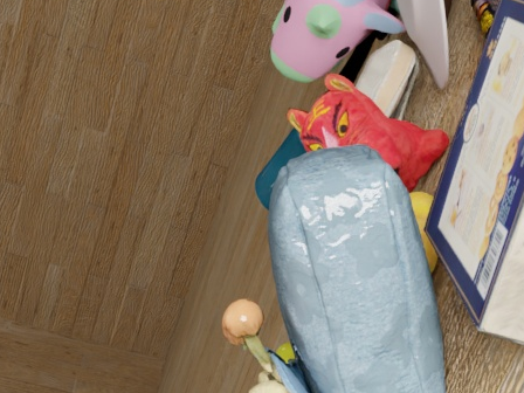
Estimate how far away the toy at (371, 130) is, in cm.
78.1
